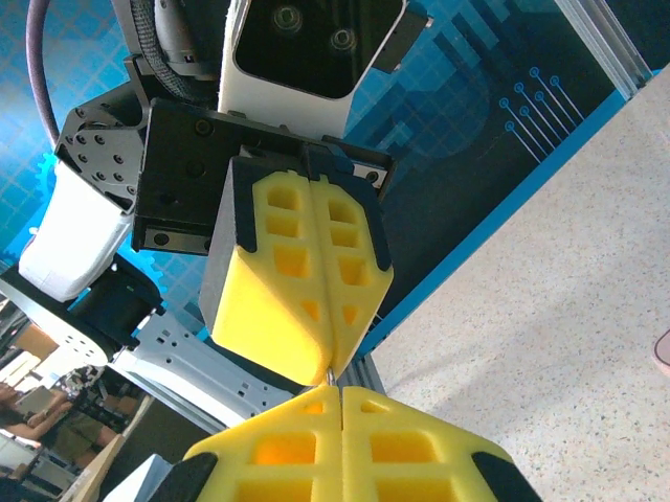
Is the spot at (90,268) nearer to the point the photo was taken from than the spot at (465,306)? (yes/no)
Answer: yes
How far is the spot at (338,267) from where the picture was taken? Use centimeters.
Answer: 11.9 cm
Is distance camera to the spot at (535,242) smaller than 25 cm? (yes/no)
Answer: no
Let me know the depth of the spot at (246,165). Use centimeters.
Answer: 12.6 cm
Along the viewing direction, how far away is the spot at (611,178)? Use centimeters.
Answer: 57.9 cm
